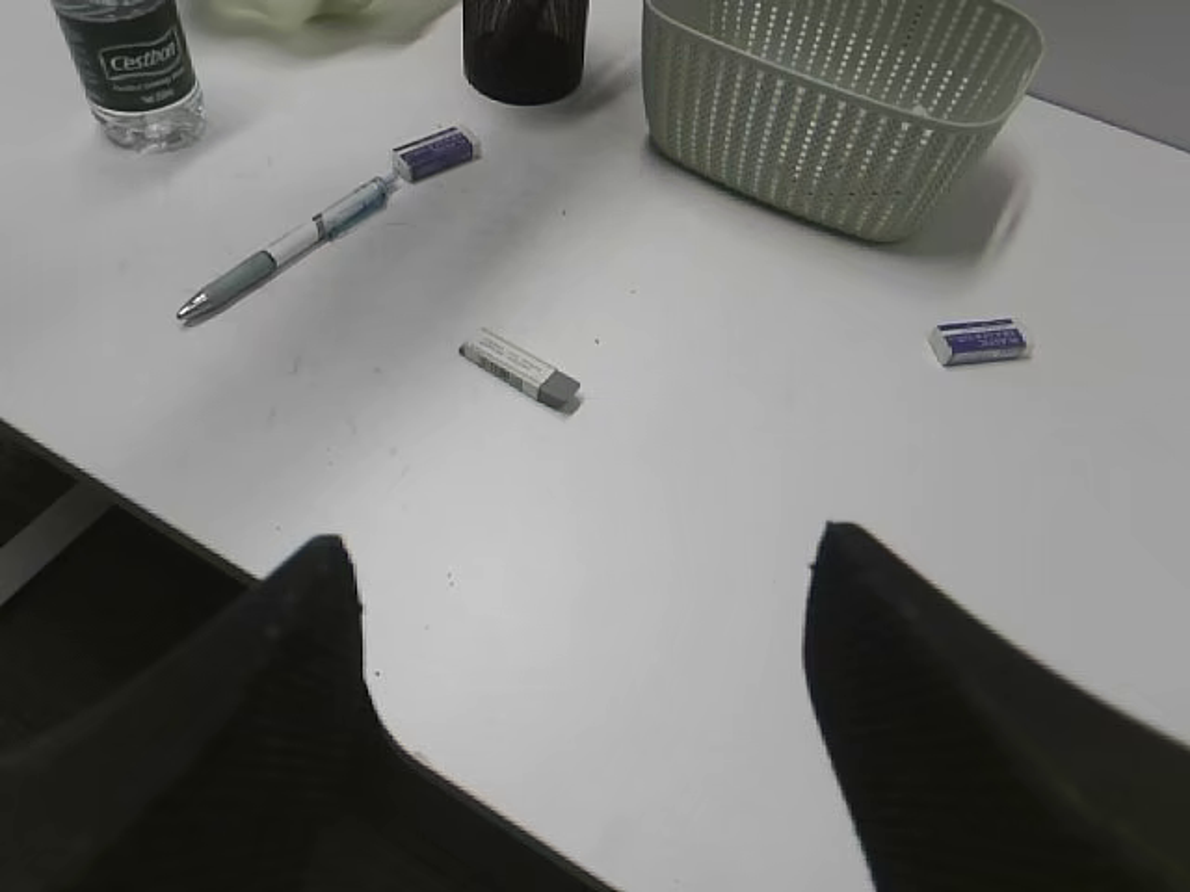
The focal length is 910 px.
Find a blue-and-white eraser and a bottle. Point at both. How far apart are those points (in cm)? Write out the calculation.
Blue-and-white eraser: at (993, 339), depth ≈ 46.6 cm
Bottle: at (131, 51), depth ≈ 46.9 cm
Offset across the image ≈ 46.3 cm
Depth offset = 46.9 − 46.6 = 0.3 cm
Distance = √(offset across the image² + depth offset²) = √(46.3² + 0.3²) = 46.3 cm
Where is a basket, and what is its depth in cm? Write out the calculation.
Pixel: (841, 112)
Edge pixels: (649, 120), (1004, 120)
Size in pixels = 1004 − 649 = 355 px
True size ≈ 18.9 cm
Distance from the camera = focal length × true size / size in pixels = 910 × 18.9 / 355 = 48.4 cm
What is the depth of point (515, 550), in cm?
37.9
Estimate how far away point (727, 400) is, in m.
0.44
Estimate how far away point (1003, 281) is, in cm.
51.0
